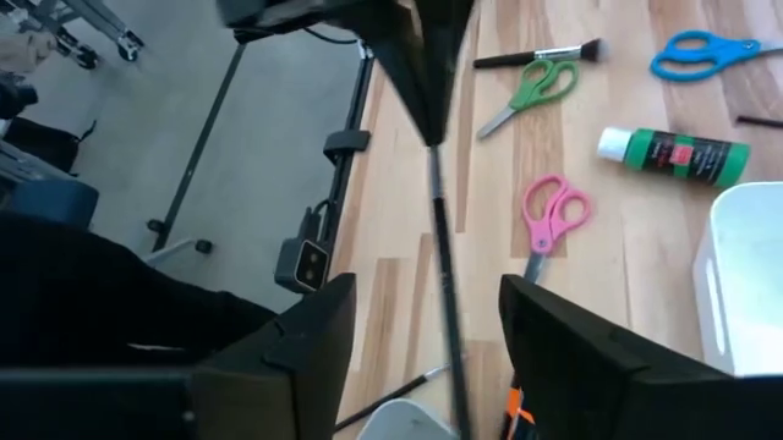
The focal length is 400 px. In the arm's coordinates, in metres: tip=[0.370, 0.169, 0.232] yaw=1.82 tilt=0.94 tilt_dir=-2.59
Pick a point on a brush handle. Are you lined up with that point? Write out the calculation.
Brush handle: at (518, 59)
Where the gripper would land if lowered straight down: (525, 391)
Offset right in the image ≈ 0.048 m
Offset up in the image ≈ 0.337 m
Image right, in the arm's axes = (cos(yaw), sin(yaw)) = (cos(1.82), sin(1.82)) = (-0.247, 0.969)
Image up, in the arm's axes = (-sin(yaw), cos(yaw)) = (-0.969, -0.247)
Move = offset right · image right + offset up · image up = 0.048 · (-0.247, 0.969) + 0.337 · (-0.969, -0.247) = (-0.338, -0.037) m
Target = tip + move = (0.370, 0.169) + (-0.338, -0.037) = (0.032, 0.132) m
Length of the move = √((-0.338)² + (-0.037)²) = 0.340 m
Lined up (within 0.02 m)? 0.340 ≥ 0.02, so no
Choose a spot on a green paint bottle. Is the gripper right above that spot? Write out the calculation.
Green paint bottle: at (707, 160)
Where the gripper would land if lowered straight down: (525, 391)
Offset right in the image ≈ 0.161 m
Offset up in the image ≈ 0.151 m
Image right, in the arm's axes = (cos(yaw), sin(yaw)) = (cos(1.82), sin(1.82)) = (-0.247, 0.969)
Image up, in the arm's axes = (-sin(yaw), cos(yaw)) = (-0.969, -0.247)
Move = offset right · image right + offset up · image up = 0.161 · (-0.247, 0.969) + 0.151 · (-0.969, -0.247) = (-0.186, 0.119) m
Target = tip + move = (0.370, 0.169) + (-0.186, 0.119) = (0.184, 0.288) m
Length of the move = √((-0.186)² + 0.119²) = 0.221 m
Lined up (within 0.02 m)? 0.221 ≥ 0.02, so no
